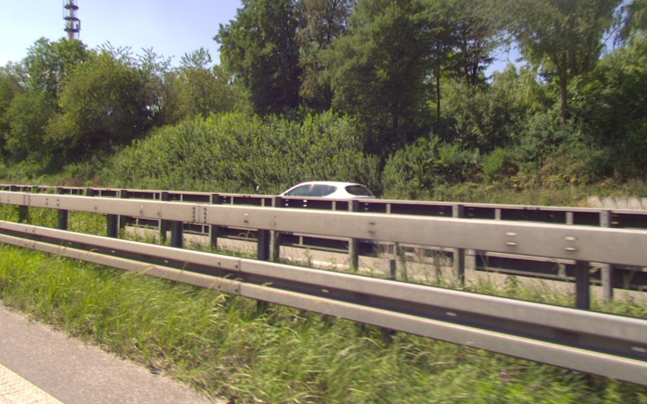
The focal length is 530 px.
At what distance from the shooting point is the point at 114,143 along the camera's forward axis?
6202 centimetres

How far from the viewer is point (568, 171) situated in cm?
2559

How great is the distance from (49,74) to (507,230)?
2749 inches

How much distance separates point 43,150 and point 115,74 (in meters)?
17.0

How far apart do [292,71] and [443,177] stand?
54.6ft

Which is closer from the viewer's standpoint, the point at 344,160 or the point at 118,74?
the point at 344,160

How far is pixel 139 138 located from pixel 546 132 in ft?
136

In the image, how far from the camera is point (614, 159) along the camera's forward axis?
24.6m

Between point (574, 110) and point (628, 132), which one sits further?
point (574, 110)

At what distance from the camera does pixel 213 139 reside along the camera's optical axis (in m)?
42.3

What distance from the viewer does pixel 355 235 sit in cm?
1527

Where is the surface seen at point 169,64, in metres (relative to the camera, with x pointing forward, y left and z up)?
(62.88, 18.77, 16.16)

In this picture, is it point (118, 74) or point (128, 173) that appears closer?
point (128, 173)

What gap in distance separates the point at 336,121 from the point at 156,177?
16742mm

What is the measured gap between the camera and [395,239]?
14539 mm

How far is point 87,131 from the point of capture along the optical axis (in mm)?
54956

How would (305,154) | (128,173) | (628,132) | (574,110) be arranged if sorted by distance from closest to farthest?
1. (628,132)
2. (574,110)
3. (305,154)
4. (128,173)

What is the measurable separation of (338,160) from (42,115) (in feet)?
149

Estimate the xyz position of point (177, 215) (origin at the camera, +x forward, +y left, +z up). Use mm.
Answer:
(23533, 6484, -598)

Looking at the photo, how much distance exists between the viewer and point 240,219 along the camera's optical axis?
70.3 feet

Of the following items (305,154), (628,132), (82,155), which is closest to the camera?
(628,132)

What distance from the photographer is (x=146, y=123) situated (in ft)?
182

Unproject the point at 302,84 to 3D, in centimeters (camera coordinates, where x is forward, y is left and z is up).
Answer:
(3819, 150, 831)
